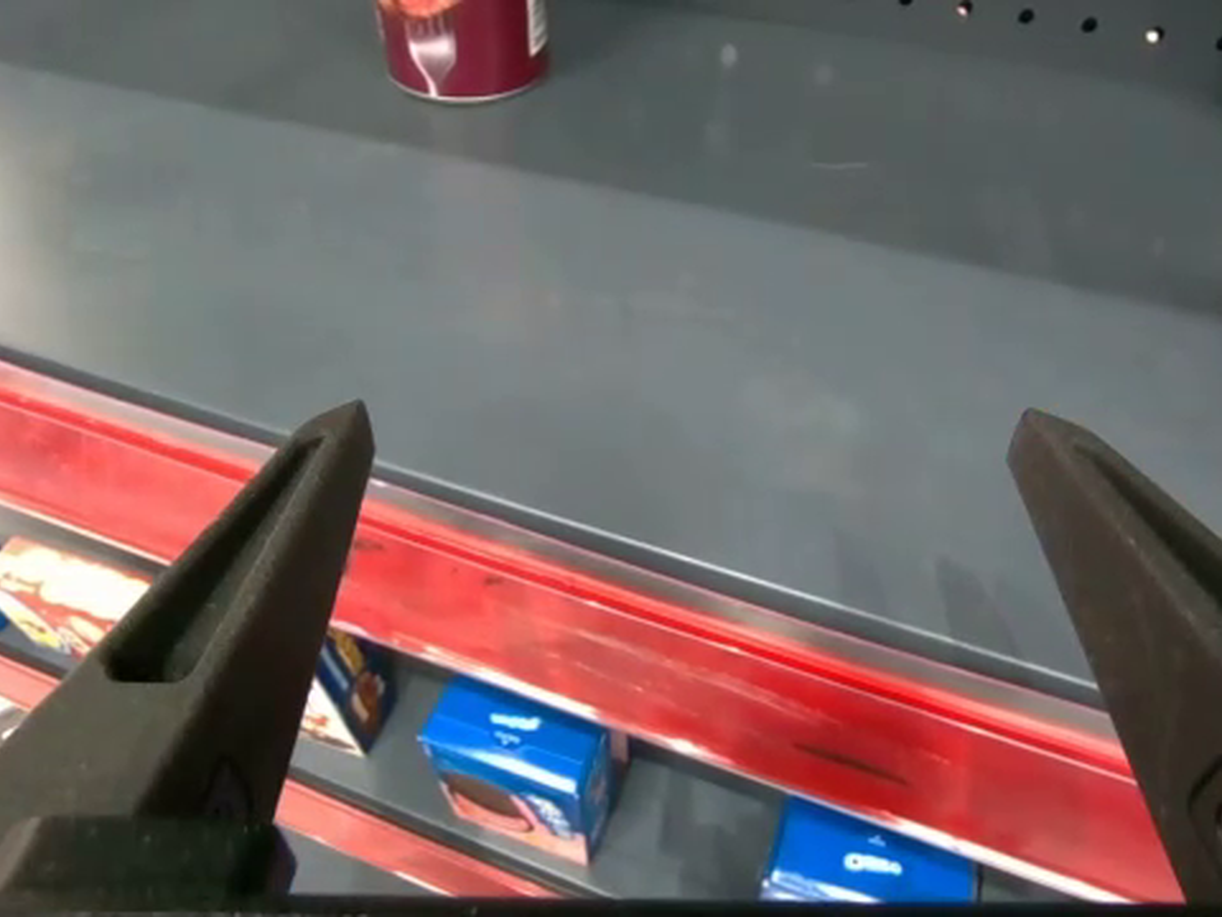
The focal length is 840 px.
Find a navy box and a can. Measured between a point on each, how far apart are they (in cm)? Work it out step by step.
Navy box: at (841, 862), depth ≈ 38.7 cm
Can: at (469, 52), depth ≈ 30.1 cm
Difference across the image ≈ 36.8 cm
Depth difference = 38.7 - 30.1 = 8.6 cm
Total distance = sqrt(difference across the image^2 + depth difference^2) = sqrt(36.8^2 + 8.6^2) = 37.8 cm
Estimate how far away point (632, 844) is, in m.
0.50
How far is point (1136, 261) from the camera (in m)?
0.25
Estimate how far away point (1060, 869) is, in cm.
17.3
